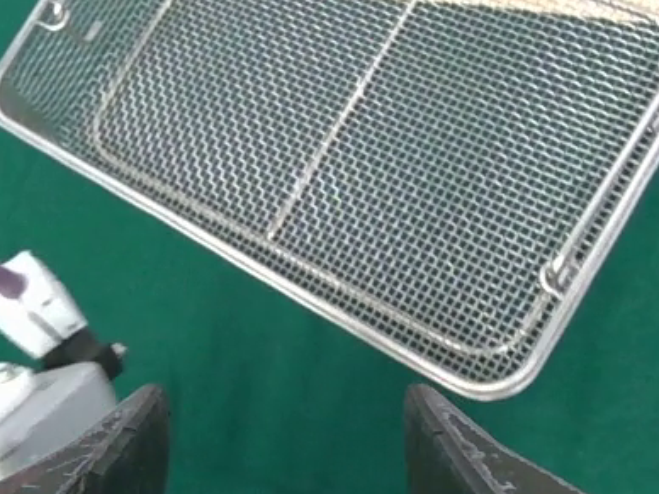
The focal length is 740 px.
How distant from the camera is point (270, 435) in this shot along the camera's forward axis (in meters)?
0.397

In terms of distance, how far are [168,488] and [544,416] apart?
20.7cm

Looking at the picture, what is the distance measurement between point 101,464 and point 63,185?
0.419 metres

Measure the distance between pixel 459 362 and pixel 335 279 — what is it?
0.272 ft

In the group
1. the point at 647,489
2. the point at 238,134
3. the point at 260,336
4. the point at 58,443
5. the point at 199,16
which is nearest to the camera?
the point at 58,443

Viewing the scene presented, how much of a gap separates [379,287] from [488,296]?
2.29 inches

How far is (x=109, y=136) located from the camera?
19.04 inches

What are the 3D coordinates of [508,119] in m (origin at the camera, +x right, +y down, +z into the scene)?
(0.099, -0.070, 0.416)

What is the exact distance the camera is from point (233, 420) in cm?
40.5

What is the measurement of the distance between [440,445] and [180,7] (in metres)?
0.449

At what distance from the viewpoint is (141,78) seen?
491 millimetres

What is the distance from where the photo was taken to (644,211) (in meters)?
0.382

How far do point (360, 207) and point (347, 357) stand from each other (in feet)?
0.282

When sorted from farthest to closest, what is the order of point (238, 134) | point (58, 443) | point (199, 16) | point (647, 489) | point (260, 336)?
point (199, 16), point (238, 134), point (260, 336), point (647, 489), point (58, 443)

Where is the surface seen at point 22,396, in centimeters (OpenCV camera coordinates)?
(-6.8, 3.3, 15.9)

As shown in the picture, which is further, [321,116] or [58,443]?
[321,116]

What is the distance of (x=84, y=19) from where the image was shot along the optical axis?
18.73 inches

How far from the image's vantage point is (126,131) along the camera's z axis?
482mm

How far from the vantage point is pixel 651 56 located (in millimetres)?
405

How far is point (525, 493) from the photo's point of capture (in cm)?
8.9

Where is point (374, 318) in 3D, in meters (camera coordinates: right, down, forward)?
(0.024, 0.039, 0.398)

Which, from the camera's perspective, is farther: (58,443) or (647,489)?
(647,489)

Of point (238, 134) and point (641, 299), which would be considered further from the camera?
point (238, 134)
